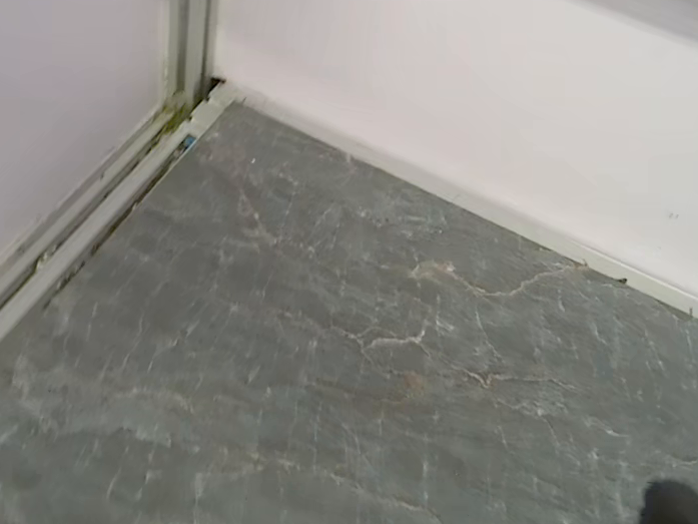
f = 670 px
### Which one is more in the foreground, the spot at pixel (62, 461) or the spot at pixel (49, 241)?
the spot at pixel (62, 461)

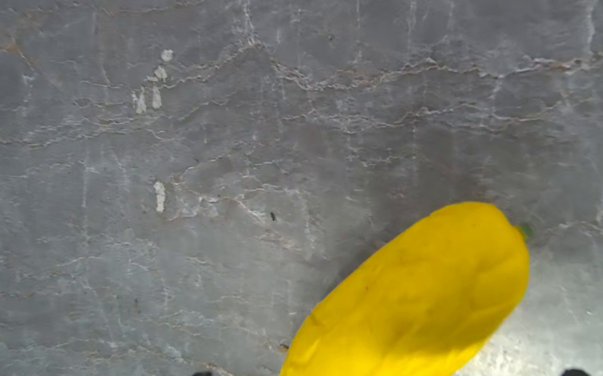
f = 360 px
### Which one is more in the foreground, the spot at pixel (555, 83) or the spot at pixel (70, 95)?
the spot at pixel (555, 83)

